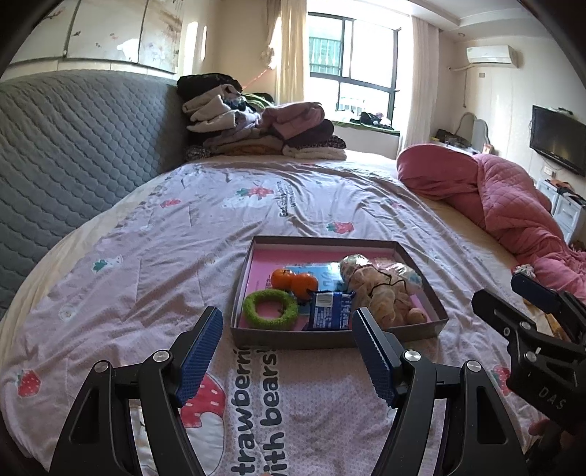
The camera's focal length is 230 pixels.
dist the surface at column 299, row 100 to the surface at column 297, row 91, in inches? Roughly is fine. roughly 4 in
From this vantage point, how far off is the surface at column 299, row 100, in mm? roughly 2189 mm
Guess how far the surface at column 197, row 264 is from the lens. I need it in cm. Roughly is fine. roughly 38 cm
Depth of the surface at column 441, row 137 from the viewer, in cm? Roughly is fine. roughly 237 cm
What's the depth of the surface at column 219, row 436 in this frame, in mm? roughly 159 mm
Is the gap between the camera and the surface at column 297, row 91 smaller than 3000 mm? yes
